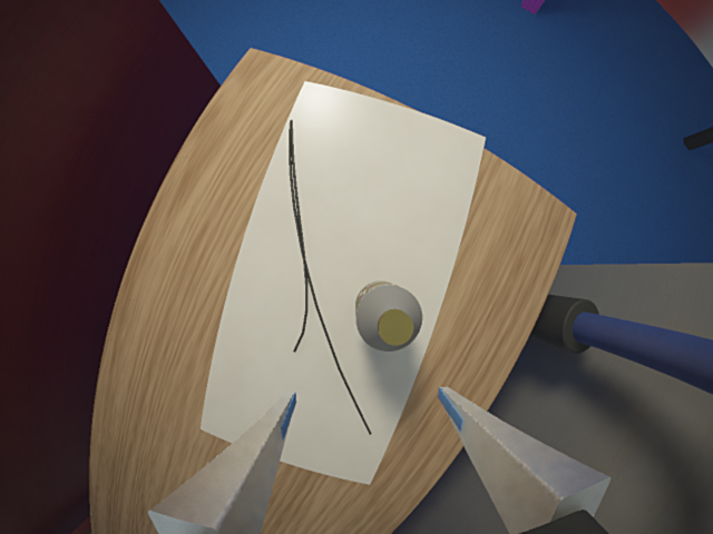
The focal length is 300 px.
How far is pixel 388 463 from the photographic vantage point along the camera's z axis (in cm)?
40.6

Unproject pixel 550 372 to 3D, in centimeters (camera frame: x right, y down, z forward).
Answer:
(42.5, 23.0, 54.4)

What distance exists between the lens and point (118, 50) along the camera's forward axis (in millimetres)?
312

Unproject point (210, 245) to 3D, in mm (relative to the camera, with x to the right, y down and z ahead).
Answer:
(-212, -31, 404)

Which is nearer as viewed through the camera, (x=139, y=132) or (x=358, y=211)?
(x=358, y=211)

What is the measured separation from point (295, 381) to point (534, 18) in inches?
87.40

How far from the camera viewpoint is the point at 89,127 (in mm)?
351

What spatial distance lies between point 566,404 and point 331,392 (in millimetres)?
453

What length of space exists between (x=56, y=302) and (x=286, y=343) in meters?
0.549

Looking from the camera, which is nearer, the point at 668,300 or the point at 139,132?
the point at 668,300

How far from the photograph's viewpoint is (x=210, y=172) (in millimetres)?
404

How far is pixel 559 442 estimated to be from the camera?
1.342 feet

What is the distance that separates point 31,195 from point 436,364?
713 millimetres

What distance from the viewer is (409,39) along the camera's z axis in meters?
1.191

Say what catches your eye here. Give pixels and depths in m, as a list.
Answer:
- bottle [391, 320]: 0.251 m

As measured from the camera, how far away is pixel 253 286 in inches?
15.87

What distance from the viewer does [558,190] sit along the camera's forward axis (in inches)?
47.12

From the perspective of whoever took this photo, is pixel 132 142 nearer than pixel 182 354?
No
